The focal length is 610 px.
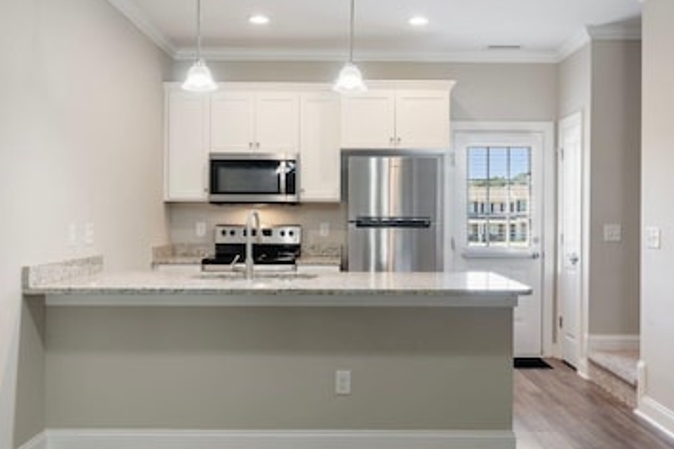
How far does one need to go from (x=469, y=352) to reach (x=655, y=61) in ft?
6.91

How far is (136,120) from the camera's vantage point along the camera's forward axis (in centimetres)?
445

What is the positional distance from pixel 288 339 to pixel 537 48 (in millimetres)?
3584

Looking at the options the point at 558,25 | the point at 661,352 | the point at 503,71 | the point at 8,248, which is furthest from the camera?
the point at 503,71

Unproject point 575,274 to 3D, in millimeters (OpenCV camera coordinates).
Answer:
(1986, 417, 4987)

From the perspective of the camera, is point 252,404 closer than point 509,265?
Yes

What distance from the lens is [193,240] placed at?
17.7 ft

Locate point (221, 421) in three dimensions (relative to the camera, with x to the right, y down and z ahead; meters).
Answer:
(-0.60, 1.03, 3.20)

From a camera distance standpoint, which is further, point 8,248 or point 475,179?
point 475,179

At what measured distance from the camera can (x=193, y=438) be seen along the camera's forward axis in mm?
3187

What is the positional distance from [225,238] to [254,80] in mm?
1439

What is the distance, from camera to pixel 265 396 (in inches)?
126

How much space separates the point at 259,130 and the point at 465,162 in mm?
1856

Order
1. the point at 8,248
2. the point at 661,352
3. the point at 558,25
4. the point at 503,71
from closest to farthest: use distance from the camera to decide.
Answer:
the point at 8,248
the point at 661,352
the point at 558,25
the point at 503,71

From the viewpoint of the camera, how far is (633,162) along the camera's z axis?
15.5ft

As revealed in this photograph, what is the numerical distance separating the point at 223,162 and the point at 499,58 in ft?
8.59

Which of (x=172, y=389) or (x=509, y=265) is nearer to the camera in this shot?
(x=172, y=389)

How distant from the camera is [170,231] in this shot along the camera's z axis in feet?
17.5

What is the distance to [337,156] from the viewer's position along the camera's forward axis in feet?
16.7

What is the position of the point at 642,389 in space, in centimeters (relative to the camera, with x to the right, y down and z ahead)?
(192, 103, 378)

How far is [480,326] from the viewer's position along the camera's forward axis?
10.4 ft

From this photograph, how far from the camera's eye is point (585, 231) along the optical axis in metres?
4.77

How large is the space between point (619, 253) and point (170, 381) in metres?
3.52
